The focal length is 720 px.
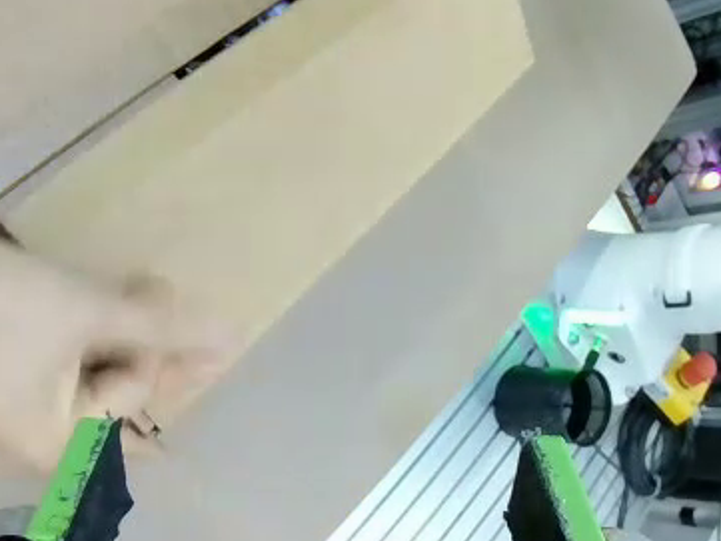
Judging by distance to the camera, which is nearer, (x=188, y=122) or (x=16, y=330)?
(x=16, y=330)

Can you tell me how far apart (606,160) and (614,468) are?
0.430m

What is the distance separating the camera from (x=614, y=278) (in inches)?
30.37

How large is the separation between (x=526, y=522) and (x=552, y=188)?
0.534 metres

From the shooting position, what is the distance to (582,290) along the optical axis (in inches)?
31.69

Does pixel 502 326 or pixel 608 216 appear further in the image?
pixel 608 216

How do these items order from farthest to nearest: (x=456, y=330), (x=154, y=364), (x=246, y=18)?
1. (x=456, y=330)
2. (x=246, y=18)
3. (x=154, y=364)

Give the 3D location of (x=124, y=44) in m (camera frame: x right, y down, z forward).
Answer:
(-0.109, -0.107, 0.317)

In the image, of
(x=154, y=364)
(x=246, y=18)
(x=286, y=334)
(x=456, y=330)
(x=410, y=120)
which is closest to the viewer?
(x=154, y=364)

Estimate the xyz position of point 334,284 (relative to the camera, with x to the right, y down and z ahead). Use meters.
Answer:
(-0.018, 0.010, 0.501)

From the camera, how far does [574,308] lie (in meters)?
0.810

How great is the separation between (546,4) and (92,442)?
2.114 ft

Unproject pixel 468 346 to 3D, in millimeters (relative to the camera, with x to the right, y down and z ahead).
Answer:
(85, 59, 566)

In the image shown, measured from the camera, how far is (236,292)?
13.42 inches

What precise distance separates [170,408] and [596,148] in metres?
0.505

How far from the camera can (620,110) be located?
2.313 feet

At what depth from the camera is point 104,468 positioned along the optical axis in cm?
12.2

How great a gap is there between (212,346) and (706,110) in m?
1.757

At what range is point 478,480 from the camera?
2.509ft

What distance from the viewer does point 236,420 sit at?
45.2 cm

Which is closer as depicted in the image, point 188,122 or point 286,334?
point 188,122

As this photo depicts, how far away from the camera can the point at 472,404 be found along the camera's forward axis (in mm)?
771

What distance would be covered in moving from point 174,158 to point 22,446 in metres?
0.142
